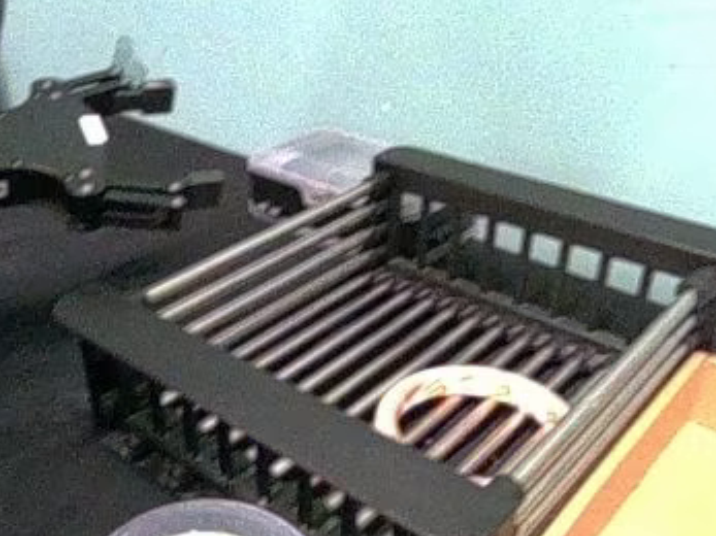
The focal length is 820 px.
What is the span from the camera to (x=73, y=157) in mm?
380

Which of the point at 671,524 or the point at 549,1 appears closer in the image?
the point at 671,524

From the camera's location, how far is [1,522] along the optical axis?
13.55 inches

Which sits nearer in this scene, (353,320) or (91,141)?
(91,141)

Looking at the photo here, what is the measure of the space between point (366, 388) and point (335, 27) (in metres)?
0.330

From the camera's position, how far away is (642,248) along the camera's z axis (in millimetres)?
418

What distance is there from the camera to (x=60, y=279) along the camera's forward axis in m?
0.549

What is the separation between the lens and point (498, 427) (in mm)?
395

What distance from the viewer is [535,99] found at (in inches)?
21.84

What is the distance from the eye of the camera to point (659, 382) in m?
0.381

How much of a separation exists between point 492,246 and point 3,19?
0.779 meters

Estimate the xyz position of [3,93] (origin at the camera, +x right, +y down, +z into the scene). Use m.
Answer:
(-0.467, -0.230, 1.052)

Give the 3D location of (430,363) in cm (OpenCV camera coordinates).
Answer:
(3.9, 5.3, 45.0)

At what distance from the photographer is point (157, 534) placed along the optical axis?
0.178m

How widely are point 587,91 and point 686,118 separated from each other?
6.3 centimetres

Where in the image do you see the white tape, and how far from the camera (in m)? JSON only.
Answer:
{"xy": [469, 400], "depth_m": 0.420}

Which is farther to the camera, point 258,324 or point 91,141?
point 258,324

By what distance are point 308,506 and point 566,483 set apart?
3.91 inches
